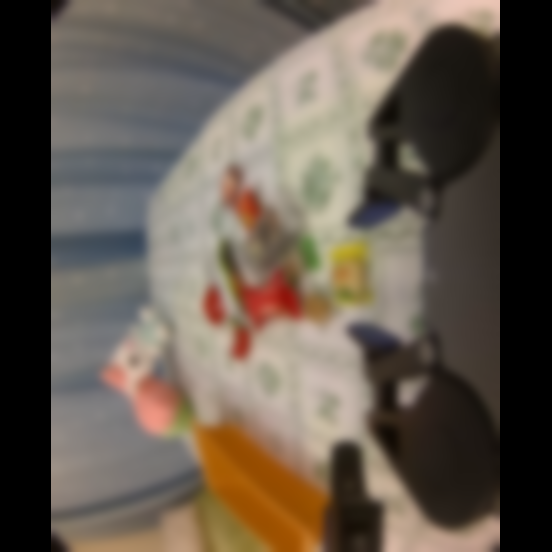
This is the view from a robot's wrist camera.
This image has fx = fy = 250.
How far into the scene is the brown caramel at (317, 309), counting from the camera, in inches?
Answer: 8.1 inches.
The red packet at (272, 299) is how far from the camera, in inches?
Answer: 8.8 inches.
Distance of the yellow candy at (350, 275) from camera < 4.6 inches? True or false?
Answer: False.
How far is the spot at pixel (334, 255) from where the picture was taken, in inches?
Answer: 7.8 inches.
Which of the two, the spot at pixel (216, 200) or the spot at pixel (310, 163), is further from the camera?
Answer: The spot at pixel (216, 200).
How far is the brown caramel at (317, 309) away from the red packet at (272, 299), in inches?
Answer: 1.6 inches.
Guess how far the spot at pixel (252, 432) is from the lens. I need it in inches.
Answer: 13.0 inches.
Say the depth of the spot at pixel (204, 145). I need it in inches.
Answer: 13.8 inches.
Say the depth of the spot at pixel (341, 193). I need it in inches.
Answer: 7.4 inches.
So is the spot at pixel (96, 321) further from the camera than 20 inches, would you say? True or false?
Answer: True.
